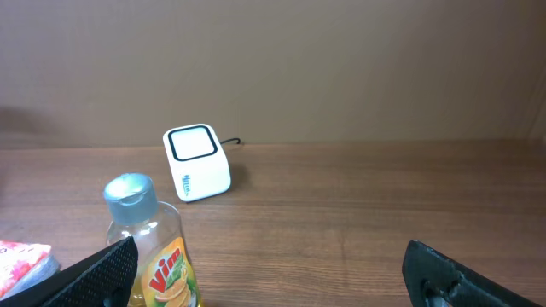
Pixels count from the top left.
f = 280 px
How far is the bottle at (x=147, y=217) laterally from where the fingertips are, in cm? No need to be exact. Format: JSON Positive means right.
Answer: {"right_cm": -9}
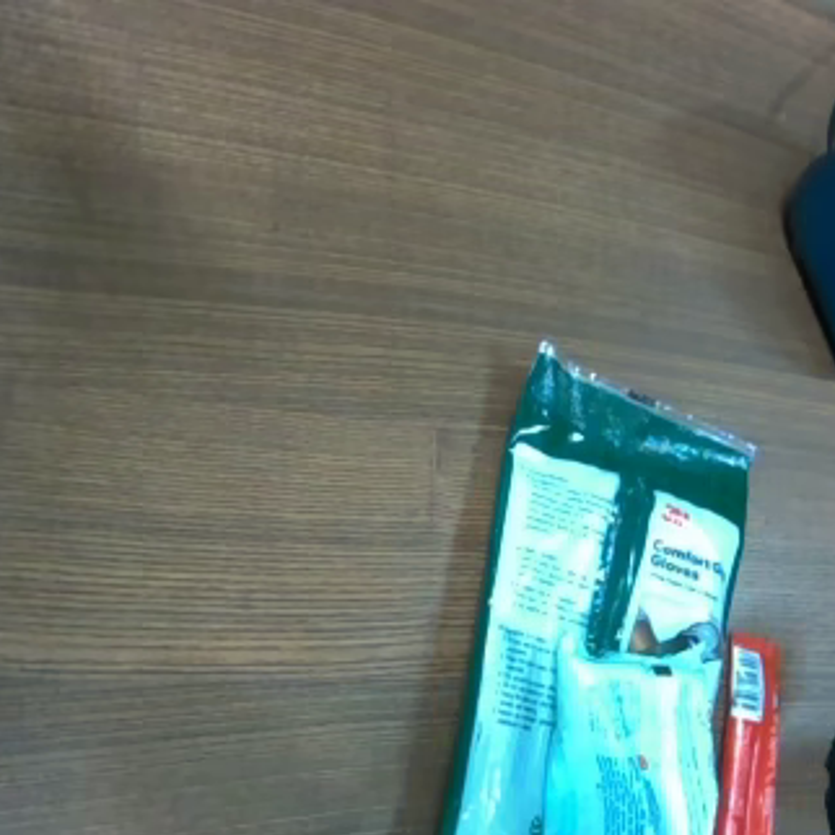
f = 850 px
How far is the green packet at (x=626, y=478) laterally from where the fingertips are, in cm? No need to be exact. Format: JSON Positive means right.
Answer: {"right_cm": 10}
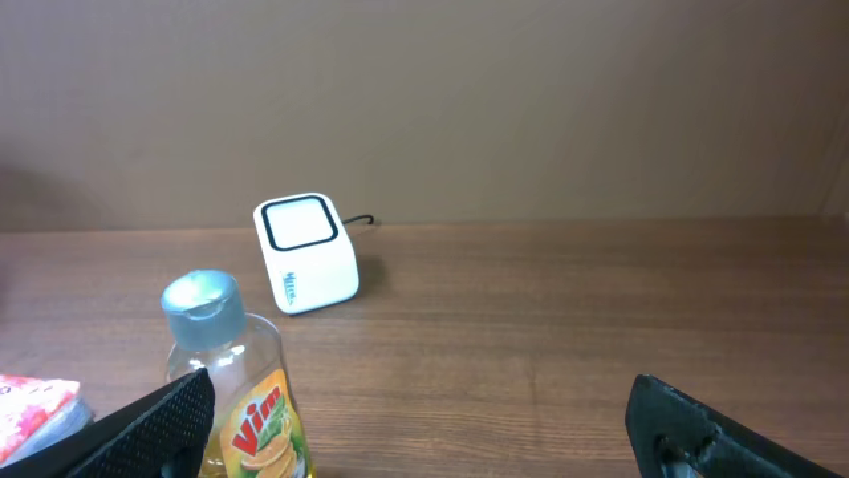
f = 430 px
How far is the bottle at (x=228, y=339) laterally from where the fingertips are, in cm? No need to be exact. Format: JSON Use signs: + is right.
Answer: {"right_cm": -9}
